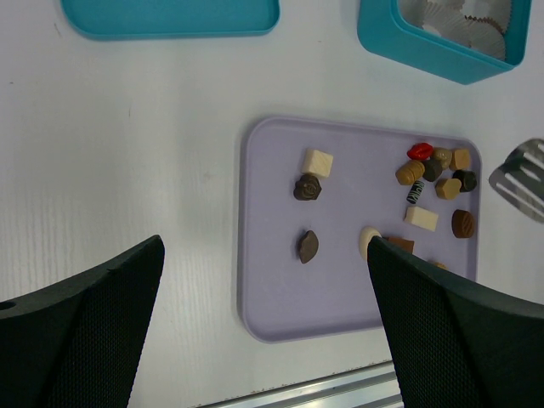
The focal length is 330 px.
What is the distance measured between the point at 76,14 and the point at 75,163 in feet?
0.39

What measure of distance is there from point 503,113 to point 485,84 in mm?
49

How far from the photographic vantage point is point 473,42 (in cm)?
38.5

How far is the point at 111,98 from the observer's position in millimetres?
275

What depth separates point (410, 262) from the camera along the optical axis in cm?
11.1

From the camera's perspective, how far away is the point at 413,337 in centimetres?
10.4

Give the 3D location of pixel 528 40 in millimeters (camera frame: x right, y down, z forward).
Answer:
(351, -228, 455)

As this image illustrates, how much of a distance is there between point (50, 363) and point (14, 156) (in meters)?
0.24

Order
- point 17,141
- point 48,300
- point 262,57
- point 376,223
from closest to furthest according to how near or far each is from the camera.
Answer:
point 48,300 → point 17,141 → point 262,57 → point 376,223

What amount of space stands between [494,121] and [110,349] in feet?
1.66

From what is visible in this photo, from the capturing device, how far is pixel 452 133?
411 millimetres

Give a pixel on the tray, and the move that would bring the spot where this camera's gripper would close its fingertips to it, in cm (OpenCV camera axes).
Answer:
[272, 289], offset (0.3, 6.4, 18.1)

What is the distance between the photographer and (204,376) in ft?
1.02

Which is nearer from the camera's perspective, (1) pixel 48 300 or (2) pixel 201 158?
(1) pixel 48 300

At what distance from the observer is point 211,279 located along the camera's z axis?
12.22 inches

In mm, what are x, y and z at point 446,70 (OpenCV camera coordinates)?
(202, -157, 384)

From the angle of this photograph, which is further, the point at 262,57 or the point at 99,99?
the point at 262,57

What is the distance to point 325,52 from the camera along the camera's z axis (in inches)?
13.59
